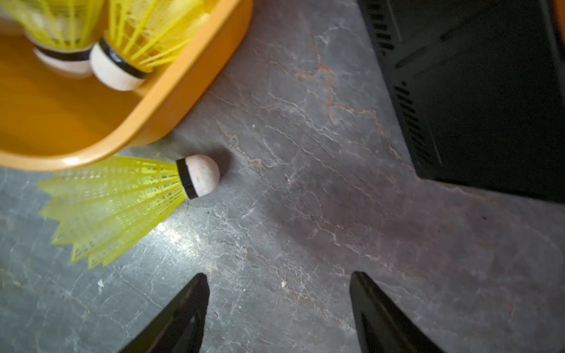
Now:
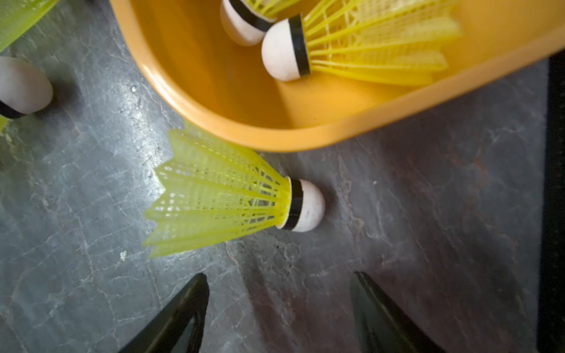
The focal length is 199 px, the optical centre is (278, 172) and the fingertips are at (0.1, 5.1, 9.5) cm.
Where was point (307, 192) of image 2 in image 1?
[191, 164]
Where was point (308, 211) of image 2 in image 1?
[198, 177]
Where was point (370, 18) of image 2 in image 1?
[142, 15]
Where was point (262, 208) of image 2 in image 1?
[158, 194]
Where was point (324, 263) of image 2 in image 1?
[247, 204]
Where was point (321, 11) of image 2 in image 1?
[113, 24]
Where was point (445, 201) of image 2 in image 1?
[311, 109]
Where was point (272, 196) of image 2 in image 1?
[161, 181]
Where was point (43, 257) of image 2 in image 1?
[43, 318]
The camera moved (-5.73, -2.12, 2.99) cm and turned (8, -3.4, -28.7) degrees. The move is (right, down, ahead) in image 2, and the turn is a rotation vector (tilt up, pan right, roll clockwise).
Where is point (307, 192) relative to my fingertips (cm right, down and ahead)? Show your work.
Same point in image 1: (191, 164)
Lens distortion: small
Corrected for the turn = (191, 164) rotated by (-8, 3.4, 28.7) degrees = (212, 154)
Parallax in x = 212 - 307 = -95 px
Pixels from centre = 212 - 278 = -66 px
Depth = (focal length × move right - pixels from centre × move ahead) / parallax = (199 × (-5.73) - (-66) × 2.99) / (-95) = (-1140.27 - (-197.34)) / (-95) = -942.93 / (-95) = 9.9 cm
Right of the camera = (x - centre x) × depth / focal length = (307 - 278) × 9.9 / 199 = 1.4 cm
Down from the camera = (y - centre y) × depth / focal length = (192 - 172) × 9.9 / 199 = 1.0 cm
Offset = (right, down, depth) - fingertips = (1.4, 1.0, 9.9) - (0.1, 5.1, 9.5) = (1.3, -4.1, 0.4) cm
Between the fingers? no
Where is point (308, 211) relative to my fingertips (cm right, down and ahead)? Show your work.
Same point in image 1: (198, 177)
Lens distortion: small
Corrected for the turn = (198, 177) rotated by (-8, 3.4, 28.7) degrees = (211, 168)
Parallax in x = 211 - 308 = -97 px
Pixels from centre = 211 - 278 = -67 px
Depth = (focal length × move right - pixels from centre × move ahead) / parallax = (199 × (-5.73) - (-67) × 2.99) / (-97) = (-1140.27 - (-200.33)) / (-97) = -939.94 / (-97) = 9.7 cm
Right of the camera = (x - centre x) × depth / focal length = (308 - 278) × 9.7 / 199 = 1.5 cm
Down from the camera = (y - centre y) × depth / focal length = (211 - 172) × 9.7 / 199 = 1.9 cm
Offset = (right, down, depth) - fingertips = (1.5, 1.9, 9.7) - (0.1, 5.1, 9.5) = (1.4, -3.2, 0.2) cm
Between the fingers? no
